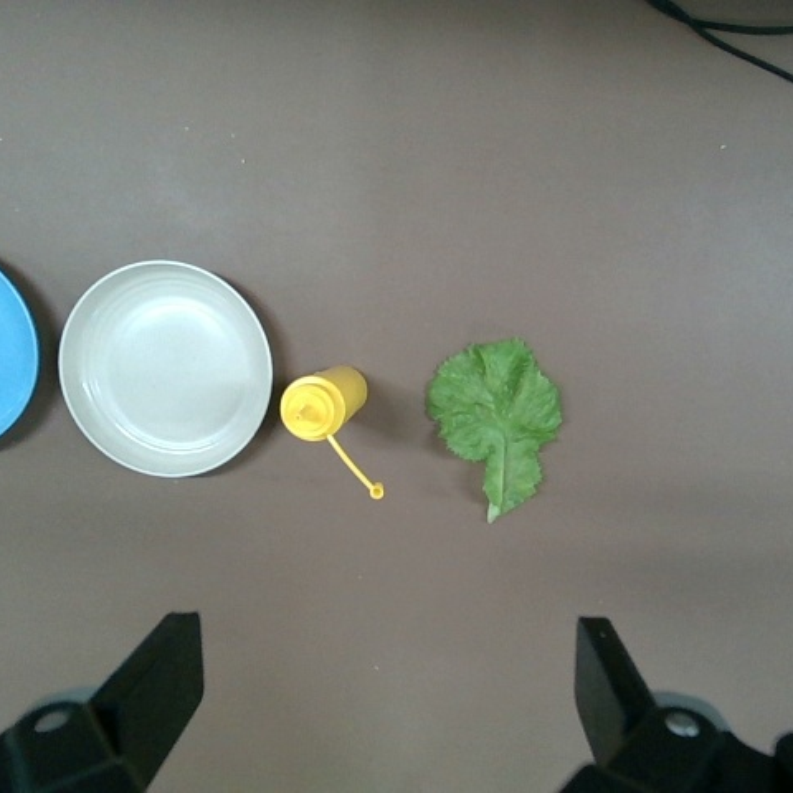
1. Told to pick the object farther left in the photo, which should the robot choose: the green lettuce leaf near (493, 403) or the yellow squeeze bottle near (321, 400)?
the yellow squeeze bottle
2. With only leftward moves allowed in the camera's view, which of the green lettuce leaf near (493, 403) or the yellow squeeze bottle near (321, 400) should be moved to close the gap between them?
the green lettuce leaf
